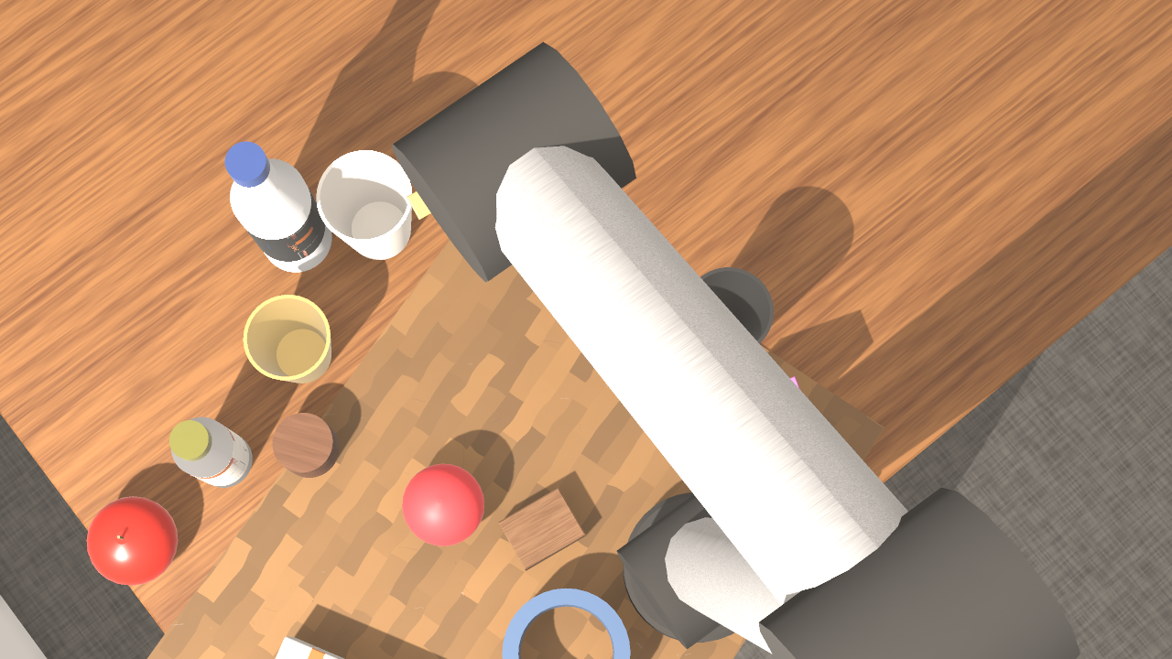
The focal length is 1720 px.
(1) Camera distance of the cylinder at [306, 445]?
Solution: Depth: 1.40 m.
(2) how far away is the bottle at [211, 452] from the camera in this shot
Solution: 1.33 m or so.
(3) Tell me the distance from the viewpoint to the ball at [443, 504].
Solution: I'd say 1.36 m.
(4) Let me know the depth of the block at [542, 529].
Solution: Depth: 1.40 m.
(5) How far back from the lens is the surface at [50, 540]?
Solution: About 2.15 m.
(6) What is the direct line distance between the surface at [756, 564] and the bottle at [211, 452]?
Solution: Around 0.67 m.
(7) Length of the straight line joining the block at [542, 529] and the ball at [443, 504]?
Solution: Approximately 0.09 m.
